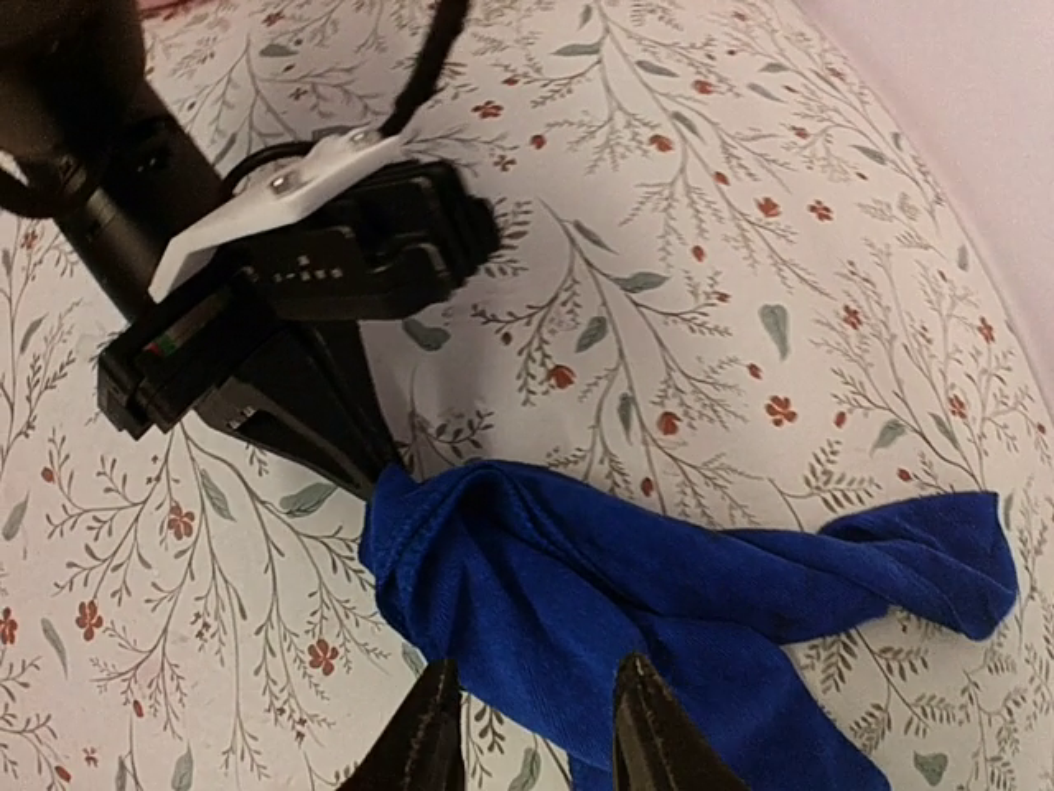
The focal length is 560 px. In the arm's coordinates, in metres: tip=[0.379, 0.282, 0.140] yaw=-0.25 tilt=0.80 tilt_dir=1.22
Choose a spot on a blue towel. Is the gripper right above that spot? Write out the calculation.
Blue towel: at (514, 569)
Where the gripper would land: (510, 640)
Offset right in the image: about 0.002 m
Offset up in the image: about 0.025 m
Image right, in the arm's axes = (cos(yaw), sin(yaw)) = (cos(-0.25), sin(-0.25)) = (0.969, -0.247)
Image up, in the arm's axes = (-sin(yaw), cos(yaw)) = (0.247, 0.969)
Move = offset right * image right + offset up * image up = 0.002 * (0.969, -0.247) + 0.025 * (0.247, 0.969) = (0.008, 0.024) m
Goal = tip + move = (0.379, 0.282) + (0.008, 0.024) = (0.387, 0.306) m
Length of the move = sqrt(0.008^2 + 0.024^2) = 0.025 m
Lined up (within 0.02 m)? 0.025 >= 0.02, so no
